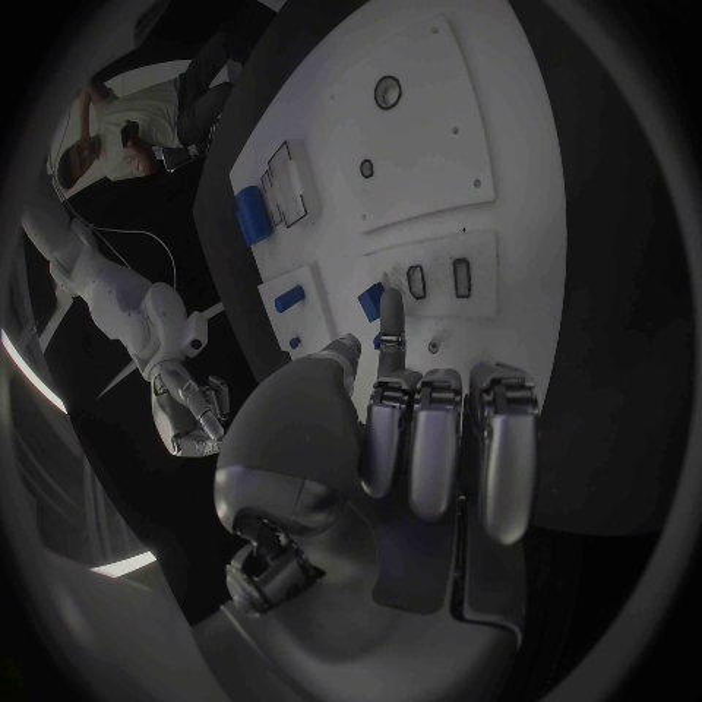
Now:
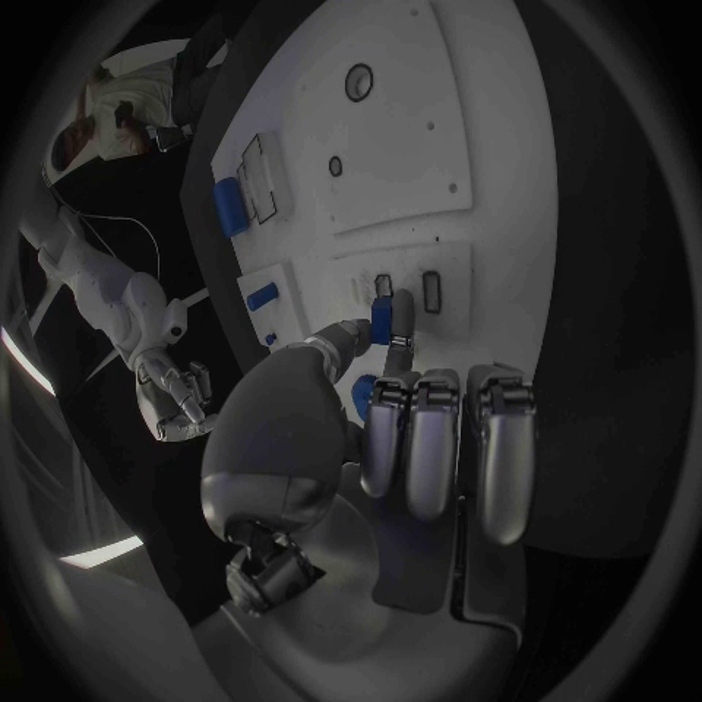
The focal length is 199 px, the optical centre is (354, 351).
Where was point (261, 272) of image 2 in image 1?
[285, 277]
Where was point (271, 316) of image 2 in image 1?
[295, 320]
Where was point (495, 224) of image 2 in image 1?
[514, 213]
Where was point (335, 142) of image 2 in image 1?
[366, 146]
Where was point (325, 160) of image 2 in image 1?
[356, 163]
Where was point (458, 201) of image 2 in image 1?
[482, 194]
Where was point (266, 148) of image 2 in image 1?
[295, 154]
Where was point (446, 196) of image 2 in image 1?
[471, 191]
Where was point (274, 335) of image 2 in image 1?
[298, 338]
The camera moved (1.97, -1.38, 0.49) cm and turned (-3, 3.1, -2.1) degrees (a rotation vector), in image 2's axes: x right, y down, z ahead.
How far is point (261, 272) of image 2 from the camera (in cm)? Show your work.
Match in image 1: (285, 277)
Lens distortion: too large to triangulate
Estimated depth ≈ 22.7 cm
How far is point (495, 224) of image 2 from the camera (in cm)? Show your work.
Match in image 1: (514, 213)
Lens distortion: too large to triangulate
Estimated depth ≈ 8.4 cm
